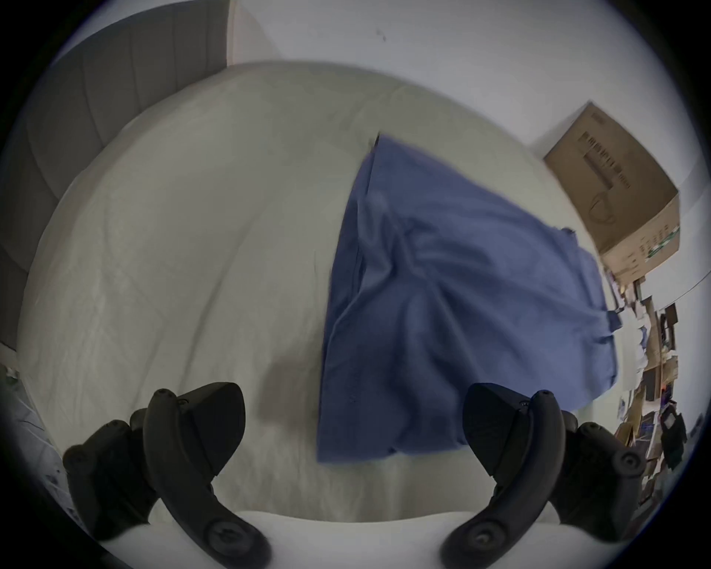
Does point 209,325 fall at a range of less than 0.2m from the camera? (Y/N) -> Y
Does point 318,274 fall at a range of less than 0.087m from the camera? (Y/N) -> N
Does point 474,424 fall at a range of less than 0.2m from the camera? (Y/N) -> Y
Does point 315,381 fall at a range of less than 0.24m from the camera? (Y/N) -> Y
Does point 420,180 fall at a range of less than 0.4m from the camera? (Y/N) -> Y
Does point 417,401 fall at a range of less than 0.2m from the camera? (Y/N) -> Y
